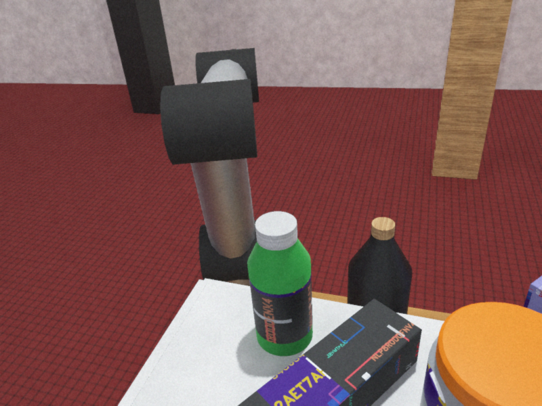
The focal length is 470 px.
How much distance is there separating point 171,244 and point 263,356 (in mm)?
1842

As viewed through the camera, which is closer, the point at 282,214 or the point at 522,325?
the point at 522,325

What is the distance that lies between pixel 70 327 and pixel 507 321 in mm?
1806

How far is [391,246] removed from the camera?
616mm

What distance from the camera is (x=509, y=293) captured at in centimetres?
176.2

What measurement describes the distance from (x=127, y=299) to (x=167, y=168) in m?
1.089

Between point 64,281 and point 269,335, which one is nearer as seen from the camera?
point 269,335

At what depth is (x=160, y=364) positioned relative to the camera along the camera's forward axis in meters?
0.380

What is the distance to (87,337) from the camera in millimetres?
1722

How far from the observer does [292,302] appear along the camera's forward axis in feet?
1.137

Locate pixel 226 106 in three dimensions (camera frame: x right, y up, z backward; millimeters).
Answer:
(-51, 111, -536)

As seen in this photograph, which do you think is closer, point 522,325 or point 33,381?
point 522,325

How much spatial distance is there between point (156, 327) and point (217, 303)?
141.3 centimetres

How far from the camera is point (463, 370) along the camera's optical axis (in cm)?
23.3

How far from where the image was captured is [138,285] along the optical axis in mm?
1941

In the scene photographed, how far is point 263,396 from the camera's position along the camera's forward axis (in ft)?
1.006

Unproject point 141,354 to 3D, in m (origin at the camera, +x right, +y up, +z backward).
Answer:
(-0.454, -0.533, -1.642)
